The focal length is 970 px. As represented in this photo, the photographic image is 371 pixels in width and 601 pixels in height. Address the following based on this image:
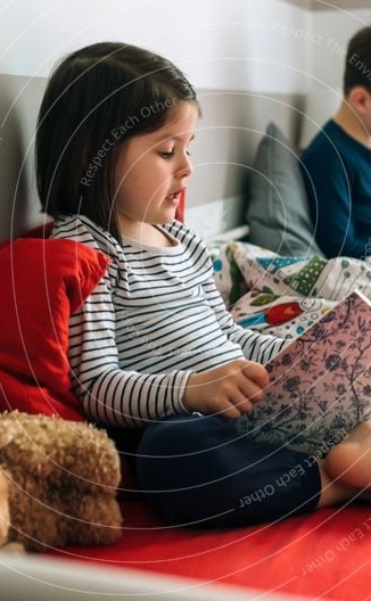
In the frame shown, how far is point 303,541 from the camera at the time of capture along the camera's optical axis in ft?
2.95

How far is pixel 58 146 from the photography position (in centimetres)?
115

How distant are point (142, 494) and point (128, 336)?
212 mm

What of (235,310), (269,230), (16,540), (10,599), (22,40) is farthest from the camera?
(269,230)

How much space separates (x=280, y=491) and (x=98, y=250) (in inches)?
13.3

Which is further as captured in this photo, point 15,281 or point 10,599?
point 15,281

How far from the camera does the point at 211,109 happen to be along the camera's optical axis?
1.76 meters

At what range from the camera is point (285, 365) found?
1026mm

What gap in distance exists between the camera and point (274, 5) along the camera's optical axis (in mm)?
2132

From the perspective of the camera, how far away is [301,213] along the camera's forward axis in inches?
78.0

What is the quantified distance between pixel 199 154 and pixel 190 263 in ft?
1.59

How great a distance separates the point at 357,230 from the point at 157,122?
0.96 metres

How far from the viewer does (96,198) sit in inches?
45.8

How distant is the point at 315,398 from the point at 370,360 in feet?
0.24

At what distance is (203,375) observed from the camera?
1025 millimetres

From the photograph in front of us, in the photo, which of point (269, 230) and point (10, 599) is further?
point (269, 230)

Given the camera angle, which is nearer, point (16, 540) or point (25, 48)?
point (16, 540)

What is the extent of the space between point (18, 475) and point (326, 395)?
0.34 m

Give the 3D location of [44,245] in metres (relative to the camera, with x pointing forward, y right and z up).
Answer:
(1.06, -0.15, 0.06)

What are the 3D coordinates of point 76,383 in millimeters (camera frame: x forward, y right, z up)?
(1074, -119, -90)

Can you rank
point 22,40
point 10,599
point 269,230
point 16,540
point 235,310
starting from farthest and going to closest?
point 269,230 → point 235,310 → point 22,40 → point 16,540 → point 10,599

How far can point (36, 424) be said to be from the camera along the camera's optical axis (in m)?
0.93

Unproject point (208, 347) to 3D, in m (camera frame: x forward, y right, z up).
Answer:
(1.20, 0.03, -0.06)
